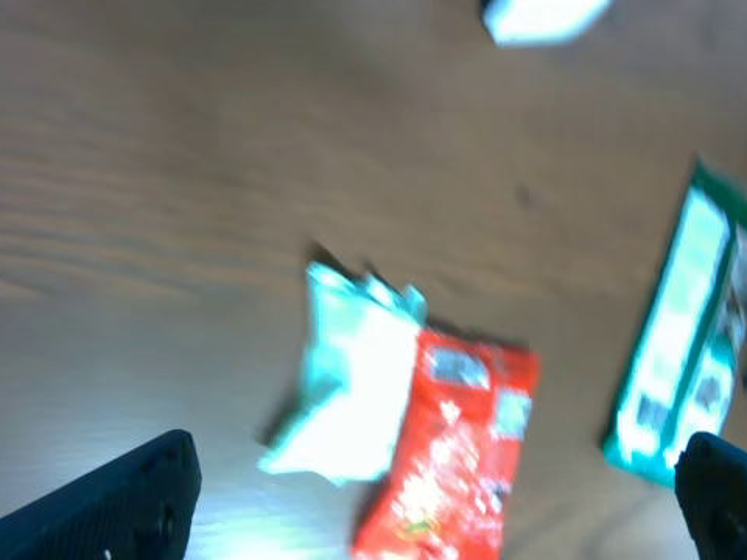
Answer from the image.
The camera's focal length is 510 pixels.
If the arm slides the red packet at column 438, row 514 to the left in the image, does that move it toward or away from the mint-green packet at column 673, row 399? Answer: away from
Which way, left or right, should the view swing so the shot moves off the red packet at column 438, row 514 and onto the mint-green packet at column 673, row 399? Answer: right
When handing tools across in bottom-to-top image order, which of the red packet at column 438, row 514 or the mint-green packet at column 673, row 399 passes over last? Answer: the mint-green packet
